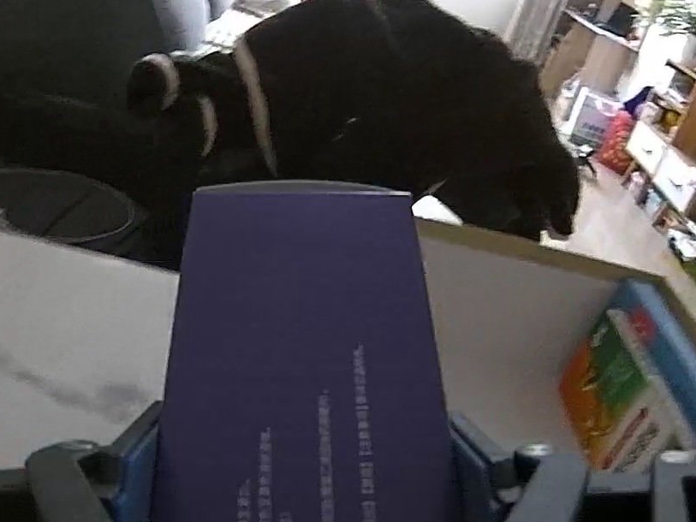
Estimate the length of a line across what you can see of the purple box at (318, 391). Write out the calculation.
True size: about 5.4 cm
Edge pixels: (165, 390), (441, 393)
Apparent size = sqrt((441 - 165)^2 + (393 - 390)^2) = 276 px
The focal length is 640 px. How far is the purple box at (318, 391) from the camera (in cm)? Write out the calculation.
Depth = focal length * true size / apparent size = 640 * 5.4 / 276 = 12.5 cm
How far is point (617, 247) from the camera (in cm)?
251.0
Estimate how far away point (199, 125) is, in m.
0.803
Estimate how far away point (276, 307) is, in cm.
13.4
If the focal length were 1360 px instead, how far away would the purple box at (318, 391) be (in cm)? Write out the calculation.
Depth = focal length * true size / apparent size = 1360 * 5.4 / 276 = 26.6 cm
